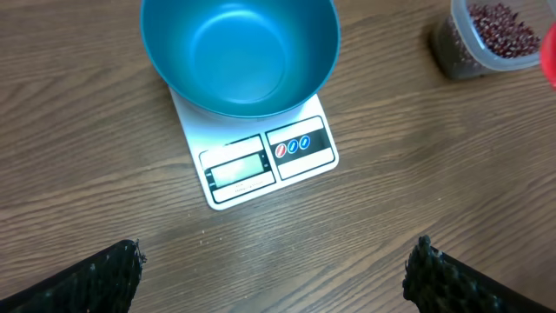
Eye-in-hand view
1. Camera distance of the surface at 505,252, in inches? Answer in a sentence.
The surface at 505,252 sits 14.0 inches from the camera.
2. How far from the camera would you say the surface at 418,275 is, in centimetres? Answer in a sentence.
The z-distance from the camera to the surface at 418,275 is 9.1 centimetres.
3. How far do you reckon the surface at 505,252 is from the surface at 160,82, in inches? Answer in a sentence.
Between the surface at 505,252 and the surface at 160,82, the distance is 18.5 inches.
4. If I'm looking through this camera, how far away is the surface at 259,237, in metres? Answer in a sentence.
Looking through the camera, the surface at 259,237 is about 0.304 metres away.
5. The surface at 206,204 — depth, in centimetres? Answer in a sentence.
The z-distance from the camera to the surface at 206,204 is 30.0 centimetres.
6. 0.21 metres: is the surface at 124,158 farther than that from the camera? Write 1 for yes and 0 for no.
1
